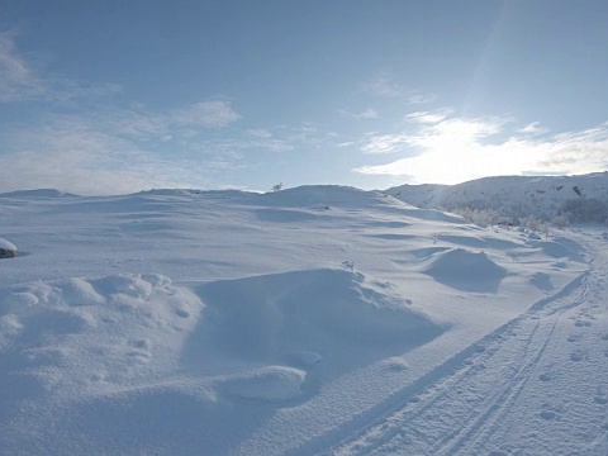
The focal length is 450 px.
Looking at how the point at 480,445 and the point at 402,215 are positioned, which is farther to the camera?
the point at 402,215

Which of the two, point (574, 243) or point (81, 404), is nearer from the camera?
point (81, 404)

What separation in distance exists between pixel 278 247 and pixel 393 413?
7.08 meters

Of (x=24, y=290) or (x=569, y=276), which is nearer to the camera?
(x=24, y=290)

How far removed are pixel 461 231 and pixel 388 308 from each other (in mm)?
13462

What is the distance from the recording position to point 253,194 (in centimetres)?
2942

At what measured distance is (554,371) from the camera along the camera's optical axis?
4508mm

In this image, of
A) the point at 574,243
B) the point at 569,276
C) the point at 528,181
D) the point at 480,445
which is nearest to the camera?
the point at 480,445

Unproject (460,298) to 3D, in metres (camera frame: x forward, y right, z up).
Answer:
(7.89, 2.81, -1.26)

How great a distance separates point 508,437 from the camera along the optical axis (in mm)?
3331

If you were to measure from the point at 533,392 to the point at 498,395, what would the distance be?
0.37 meters

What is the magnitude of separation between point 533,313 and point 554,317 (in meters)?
0.35

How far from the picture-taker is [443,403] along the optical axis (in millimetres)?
3908

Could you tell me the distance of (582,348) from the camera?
5.13 metres

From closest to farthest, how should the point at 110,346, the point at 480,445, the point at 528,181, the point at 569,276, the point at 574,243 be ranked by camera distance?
1. the point at 480,445
2. the point at 110,346
3. the point at 569,276
4. the point at 574,243
5. the point at 528,181

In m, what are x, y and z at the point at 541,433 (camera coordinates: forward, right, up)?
(3.37, 1.85, -1.60)

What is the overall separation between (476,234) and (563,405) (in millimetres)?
14573

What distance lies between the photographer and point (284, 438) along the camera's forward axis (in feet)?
11.1

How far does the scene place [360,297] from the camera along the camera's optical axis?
21.1ft

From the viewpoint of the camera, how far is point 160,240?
1028 cm

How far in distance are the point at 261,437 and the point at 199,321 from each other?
7.39 ft

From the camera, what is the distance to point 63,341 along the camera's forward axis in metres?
4.35

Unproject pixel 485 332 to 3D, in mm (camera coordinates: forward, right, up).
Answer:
(5890, 2446, -1406)
